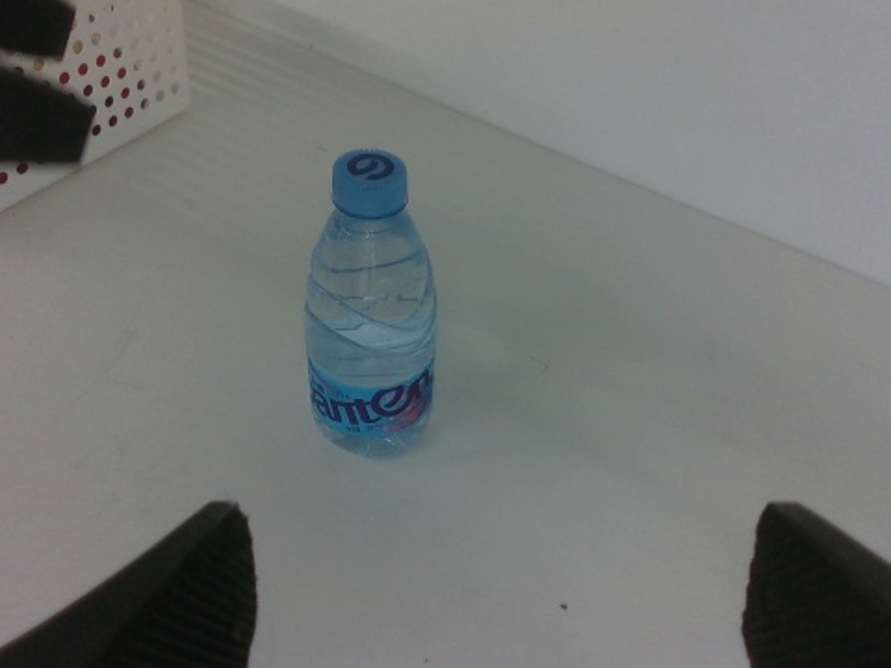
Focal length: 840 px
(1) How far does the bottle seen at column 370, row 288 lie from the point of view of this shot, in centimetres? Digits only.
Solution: 38.0
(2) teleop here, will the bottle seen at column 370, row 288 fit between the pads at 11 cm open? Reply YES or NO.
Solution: YES
